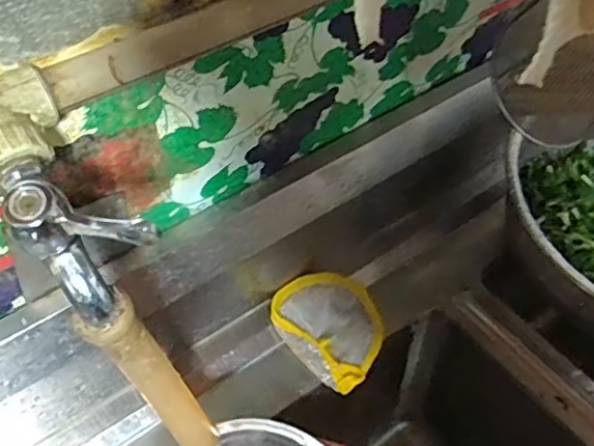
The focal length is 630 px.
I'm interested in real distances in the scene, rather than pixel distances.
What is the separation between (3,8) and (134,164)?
0.471ft

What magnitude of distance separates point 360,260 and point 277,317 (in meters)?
0.146

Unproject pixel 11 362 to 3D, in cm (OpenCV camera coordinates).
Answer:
(-20.8, 10.1, 45.6)

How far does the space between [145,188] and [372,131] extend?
0.233m

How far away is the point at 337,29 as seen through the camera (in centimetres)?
47.1

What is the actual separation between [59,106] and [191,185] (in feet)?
0.541

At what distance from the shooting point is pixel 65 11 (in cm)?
33.0

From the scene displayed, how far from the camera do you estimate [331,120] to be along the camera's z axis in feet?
1.779

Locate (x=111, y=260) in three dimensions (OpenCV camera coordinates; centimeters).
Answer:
(-14.0, 2.8, 47.2)

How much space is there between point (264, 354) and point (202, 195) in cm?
15.8

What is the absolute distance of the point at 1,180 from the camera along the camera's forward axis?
0.300 metres

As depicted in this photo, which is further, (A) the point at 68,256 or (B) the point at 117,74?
(B) the point at 117,74

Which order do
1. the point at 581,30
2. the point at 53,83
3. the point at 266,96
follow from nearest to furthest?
1. the point at 581,30
2. the point at 53,83
3. the point at 266,96

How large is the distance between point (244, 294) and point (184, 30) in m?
0.278

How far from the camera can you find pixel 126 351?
31.9 centimetres

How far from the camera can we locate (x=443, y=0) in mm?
529

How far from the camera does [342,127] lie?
56.1 centimetres

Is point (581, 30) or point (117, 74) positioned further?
point (117, 74)

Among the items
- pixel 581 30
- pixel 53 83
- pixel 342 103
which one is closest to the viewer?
pixel 581 30

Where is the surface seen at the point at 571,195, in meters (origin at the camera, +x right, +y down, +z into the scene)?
(0.263, -0.027, 0.619)

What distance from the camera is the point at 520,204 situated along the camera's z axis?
1.716 ft

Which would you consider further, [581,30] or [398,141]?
[398,141]

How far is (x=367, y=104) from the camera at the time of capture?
560mm
